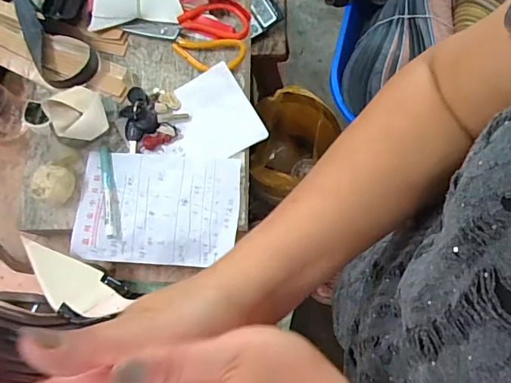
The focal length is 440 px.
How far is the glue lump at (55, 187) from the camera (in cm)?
57.6
